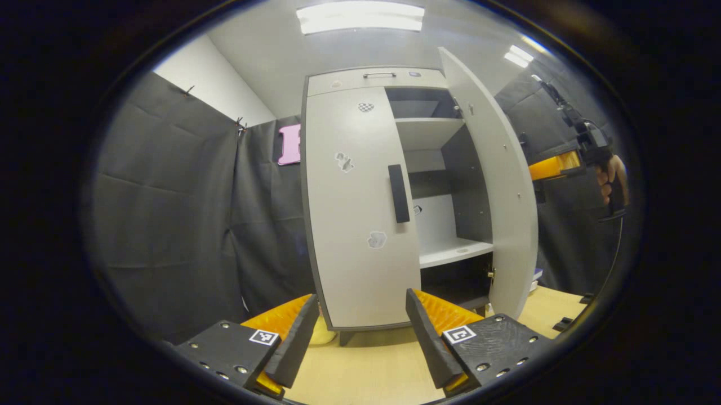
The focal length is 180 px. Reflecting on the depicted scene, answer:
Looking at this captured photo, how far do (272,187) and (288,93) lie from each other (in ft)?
6.888

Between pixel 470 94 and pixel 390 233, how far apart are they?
53.6cm

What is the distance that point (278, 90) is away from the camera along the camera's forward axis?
1920 mm

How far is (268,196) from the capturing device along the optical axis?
101.2 cm

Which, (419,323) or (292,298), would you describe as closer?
(419,323)

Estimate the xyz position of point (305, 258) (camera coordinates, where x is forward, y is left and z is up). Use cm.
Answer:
(98.8, 31.5, -35.6)

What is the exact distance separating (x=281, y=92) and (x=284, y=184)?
6.914 feet

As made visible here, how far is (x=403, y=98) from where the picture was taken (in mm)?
561

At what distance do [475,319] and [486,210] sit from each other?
1.712 ft

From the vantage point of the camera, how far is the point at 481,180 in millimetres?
474

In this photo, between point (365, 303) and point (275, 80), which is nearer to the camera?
point (365, 303)

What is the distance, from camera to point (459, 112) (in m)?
0.477

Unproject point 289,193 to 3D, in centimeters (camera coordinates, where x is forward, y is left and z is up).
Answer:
(102.7, 41.7, 7.9)

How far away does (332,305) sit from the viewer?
1.395 ft

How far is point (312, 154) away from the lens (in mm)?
478

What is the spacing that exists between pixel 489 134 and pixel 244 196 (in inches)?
49.75

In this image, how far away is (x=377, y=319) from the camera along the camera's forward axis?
40.6 centimetres

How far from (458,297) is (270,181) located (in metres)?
1.175

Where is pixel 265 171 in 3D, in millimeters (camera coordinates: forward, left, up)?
(1033, 608, 250)

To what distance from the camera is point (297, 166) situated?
105.9 centimetres

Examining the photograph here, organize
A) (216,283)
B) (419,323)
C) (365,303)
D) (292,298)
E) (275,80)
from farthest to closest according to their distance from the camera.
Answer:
1. (275,80)
2. (292,298)
3. (216,283)
4. (365,303)
5. (419,323)

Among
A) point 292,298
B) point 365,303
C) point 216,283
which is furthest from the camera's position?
point 292,298

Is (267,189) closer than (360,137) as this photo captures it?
No
